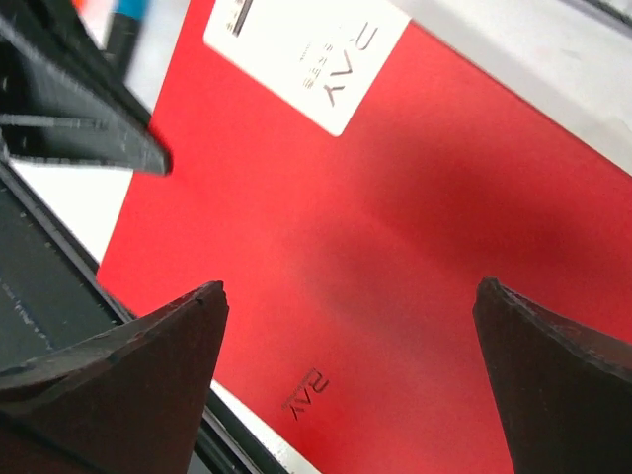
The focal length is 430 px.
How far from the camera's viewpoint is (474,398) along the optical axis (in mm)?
205

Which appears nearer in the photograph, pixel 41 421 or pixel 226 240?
pixel 41 421

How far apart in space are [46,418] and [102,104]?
0.196 m

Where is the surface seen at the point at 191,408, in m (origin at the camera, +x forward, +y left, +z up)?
(0.119, 0.034, -0.047)

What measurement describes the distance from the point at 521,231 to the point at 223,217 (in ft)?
0.492

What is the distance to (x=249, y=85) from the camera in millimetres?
204

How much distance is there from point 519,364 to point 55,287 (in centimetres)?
42.0

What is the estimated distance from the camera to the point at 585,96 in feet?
0.840

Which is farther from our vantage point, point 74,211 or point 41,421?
point 74,211

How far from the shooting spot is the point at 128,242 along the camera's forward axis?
26.9 centimetres

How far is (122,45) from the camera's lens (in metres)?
0.384

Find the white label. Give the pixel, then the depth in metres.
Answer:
(304, 59), 0.190 metres

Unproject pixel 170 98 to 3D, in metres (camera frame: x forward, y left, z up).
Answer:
(0.224, 0.074, 0.071)

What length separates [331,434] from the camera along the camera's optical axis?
0.819ft

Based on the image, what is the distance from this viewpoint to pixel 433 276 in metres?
0.194

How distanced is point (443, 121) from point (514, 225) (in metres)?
0.053

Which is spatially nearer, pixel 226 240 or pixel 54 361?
pixel 54 361

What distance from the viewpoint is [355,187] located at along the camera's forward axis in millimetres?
198
